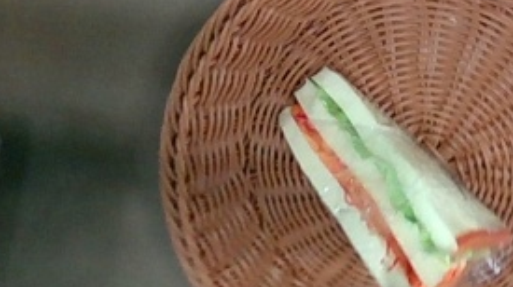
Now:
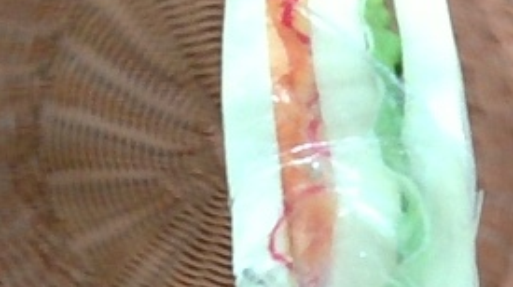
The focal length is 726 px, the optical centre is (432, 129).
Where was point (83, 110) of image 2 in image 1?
[287, 185]
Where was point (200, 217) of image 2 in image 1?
hidden
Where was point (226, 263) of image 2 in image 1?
hidden
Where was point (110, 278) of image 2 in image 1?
out of view
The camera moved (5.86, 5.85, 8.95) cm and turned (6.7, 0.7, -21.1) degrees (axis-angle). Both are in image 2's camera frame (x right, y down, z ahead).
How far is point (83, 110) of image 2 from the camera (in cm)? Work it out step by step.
Same point in image 1: (287, 185)
Lens distortion: small
Corrected for the turn = (287, 185) rotated by (-6.7, -0.7, 21.1) degrees = (250, 211)
Parallax in x = 250 − 83 = 167 px
Pixels from centre = 250 − 432 = -182 px
Depth = (focal length × move right − pixels from centre × move ahead) ÷ parallax = (726 × 5.86 − (-182) × 8.95) ÷ 167 = (4254.36 − (-1628.9)) ÷ 167 = 5883.26 ÷ 167 = 35.2 cm
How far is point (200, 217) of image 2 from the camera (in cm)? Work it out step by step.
Same point in image 1: hidden, so can't triangulate
Depth ≈ 34.7 cm
